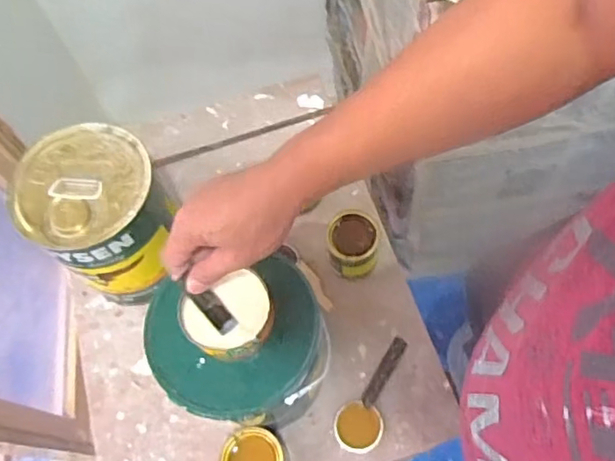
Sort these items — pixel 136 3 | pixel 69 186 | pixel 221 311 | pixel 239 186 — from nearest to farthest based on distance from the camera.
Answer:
pixel 239 186 → pixel 221 311 → pixel 69 186 → pixel 136 3

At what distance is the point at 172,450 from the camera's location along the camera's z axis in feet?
2.329

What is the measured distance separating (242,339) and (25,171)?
33.7cm

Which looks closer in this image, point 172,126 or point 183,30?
point 172,126

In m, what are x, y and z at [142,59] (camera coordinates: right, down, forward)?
(-0.387, -0.404, 1.352)

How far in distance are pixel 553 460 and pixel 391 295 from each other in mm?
517

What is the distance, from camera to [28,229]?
2.074 feet

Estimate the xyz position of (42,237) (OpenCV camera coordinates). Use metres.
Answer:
(-0.285, 0.007, 0.622)

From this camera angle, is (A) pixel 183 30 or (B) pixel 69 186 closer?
(B) pixel 69 186

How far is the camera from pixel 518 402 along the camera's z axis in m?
0.286

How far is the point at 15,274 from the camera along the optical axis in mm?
1093

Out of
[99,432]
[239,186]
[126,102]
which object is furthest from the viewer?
[126,102]

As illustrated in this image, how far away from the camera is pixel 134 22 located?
1288 mm

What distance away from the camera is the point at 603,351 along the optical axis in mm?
239

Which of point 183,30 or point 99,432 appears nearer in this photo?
point 99,432

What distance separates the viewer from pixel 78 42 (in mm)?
1275

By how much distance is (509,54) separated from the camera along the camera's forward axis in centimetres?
36.3

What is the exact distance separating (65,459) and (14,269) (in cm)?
45.3

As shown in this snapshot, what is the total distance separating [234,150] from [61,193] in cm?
31.0

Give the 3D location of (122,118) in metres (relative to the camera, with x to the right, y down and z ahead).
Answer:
(-0.451, -0.274, 1.404)

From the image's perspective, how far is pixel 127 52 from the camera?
1328 mm

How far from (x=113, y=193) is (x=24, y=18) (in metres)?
0.771

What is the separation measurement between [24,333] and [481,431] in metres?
1.021
